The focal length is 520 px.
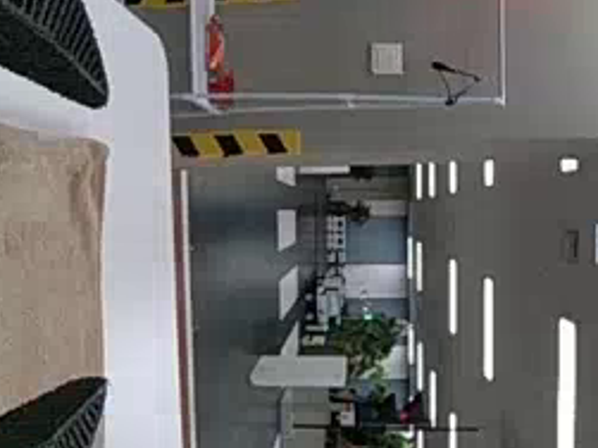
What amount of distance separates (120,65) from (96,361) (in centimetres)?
28.1

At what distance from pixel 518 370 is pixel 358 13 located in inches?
173.17

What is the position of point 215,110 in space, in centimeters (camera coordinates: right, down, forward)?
(-33.1, -45.1, 209.4)

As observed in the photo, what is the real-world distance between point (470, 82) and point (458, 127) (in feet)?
0.60

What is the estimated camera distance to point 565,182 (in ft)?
13.28

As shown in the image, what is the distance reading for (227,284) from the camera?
13.907ft

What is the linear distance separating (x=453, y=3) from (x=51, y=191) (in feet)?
6.80

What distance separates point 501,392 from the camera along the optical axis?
18.966 feet

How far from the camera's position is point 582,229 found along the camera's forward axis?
371.5 cm

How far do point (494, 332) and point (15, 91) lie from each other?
20.978ft

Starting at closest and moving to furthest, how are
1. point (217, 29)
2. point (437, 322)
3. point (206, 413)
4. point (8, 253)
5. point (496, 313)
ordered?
point (8, 253) < point (217, 29) < point (206, 413) < point (496, 313) < point (437, 322)

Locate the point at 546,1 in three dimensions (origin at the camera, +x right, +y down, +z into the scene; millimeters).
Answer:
(988, -886, 2038)

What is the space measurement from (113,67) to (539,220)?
15.576ft

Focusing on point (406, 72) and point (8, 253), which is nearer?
point (8, 253)

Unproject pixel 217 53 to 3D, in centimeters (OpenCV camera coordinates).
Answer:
(-30.0, -63.5, 195.7)

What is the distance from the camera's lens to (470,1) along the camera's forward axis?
207.1 cm

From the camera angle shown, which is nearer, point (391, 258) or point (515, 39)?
point (515, 39)

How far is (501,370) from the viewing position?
5.78 metres

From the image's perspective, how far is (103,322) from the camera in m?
0.47

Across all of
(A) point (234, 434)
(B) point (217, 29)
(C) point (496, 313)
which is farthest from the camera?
(C) point (496, 313)

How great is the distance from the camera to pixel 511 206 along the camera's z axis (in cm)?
548.7

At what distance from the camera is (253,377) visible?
16.052 feet

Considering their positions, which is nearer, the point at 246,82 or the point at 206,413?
the point at 246,82
